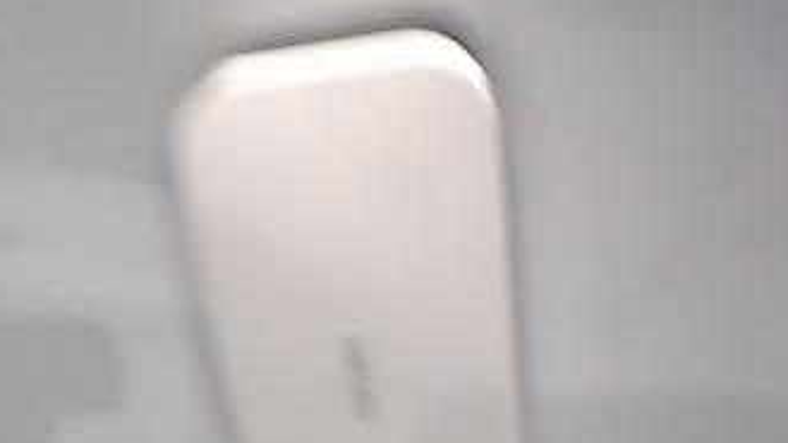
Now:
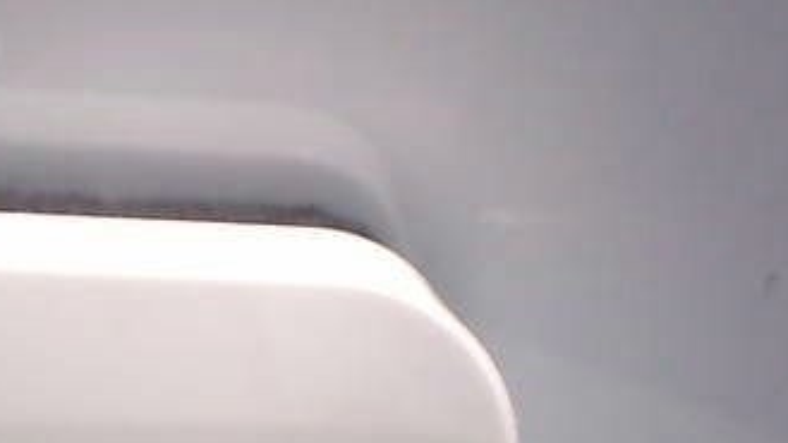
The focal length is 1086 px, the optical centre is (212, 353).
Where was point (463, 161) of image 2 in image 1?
out of view
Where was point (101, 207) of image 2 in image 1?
[294, 46]
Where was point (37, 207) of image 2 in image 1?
[266, 53]
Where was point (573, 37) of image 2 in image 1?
out of view
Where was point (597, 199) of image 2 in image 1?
out of view
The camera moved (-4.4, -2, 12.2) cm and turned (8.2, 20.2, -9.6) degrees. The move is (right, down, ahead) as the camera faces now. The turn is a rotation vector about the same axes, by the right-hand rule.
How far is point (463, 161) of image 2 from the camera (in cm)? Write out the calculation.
In image 1: out of view, so can't triangulate
Depth by eye ≈ 10.1 cm
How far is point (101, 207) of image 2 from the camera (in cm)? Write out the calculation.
In image 1: (294, 46)
Lens distortion: small
With the camera's turn undone = (294, 46) rotated by (-8.2, -20.2, 9.6) degrees = (-54, 188)
Shift in x = -54 - 101 = -155 px
Pixels from centre = -54 - 212 = -266 px
Depth = (focal length * move right - pixels from centre * move ahead) / shift = (1086 * (-4.4) - (-266) * 12.2) / (-155) = (-4778.4 - (-3245.2)) / (-155) = -1533.2 / (-155) = 9.9 cm
